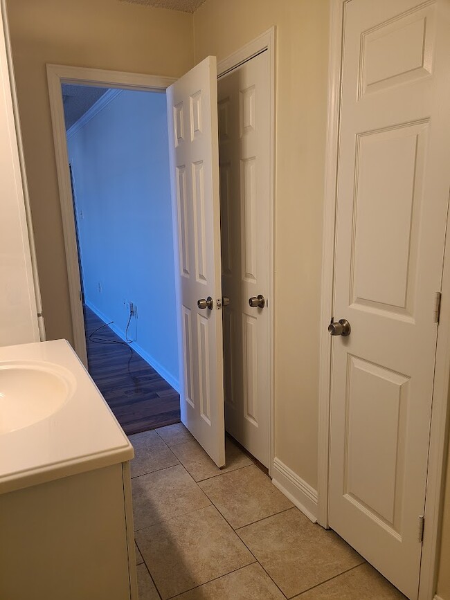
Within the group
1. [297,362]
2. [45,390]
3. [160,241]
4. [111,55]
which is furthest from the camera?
[160,241]

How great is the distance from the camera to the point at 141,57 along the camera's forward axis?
8.36ft

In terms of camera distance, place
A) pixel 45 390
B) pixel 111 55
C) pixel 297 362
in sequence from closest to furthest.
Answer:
pixel 45 390, pixel 297 362, pixel 111 55

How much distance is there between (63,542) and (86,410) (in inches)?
10.9

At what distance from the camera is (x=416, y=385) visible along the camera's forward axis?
145cm

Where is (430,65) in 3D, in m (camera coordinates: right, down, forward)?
(0.58, -0.66, 1.29)

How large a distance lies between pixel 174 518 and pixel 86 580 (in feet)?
3.94

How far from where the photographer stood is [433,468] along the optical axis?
1423 mm

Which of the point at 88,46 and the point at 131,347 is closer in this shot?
the point at 88,46

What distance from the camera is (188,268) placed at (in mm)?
2566

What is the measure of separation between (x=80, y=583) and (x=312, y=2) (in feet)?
6.35

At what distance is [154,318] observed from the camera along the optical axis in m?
3.96

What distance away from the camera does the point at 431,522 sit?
145cm

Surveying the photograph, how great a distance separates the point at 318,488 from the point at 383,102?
1.52m

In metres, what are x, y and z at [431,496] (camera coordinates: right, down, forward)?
(0.65, 0.62, 1.44)

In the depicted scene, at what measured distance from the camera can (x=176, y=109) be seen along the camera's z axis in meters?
2.47

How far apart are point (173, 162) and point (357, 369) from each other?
1.58m

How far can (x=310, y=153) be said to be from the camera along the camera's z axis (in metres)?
1.81

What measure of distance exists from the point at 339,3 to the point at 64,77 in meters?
1.46

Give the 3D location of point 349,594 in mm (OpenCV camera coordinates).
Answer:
(443, 1049, 1644)

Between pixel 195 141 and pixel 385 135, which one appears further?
pixel 195 141

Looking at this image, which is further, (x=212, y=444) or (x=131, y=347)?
(x=131, y=347)

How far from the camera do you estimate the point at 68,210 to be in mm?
2457
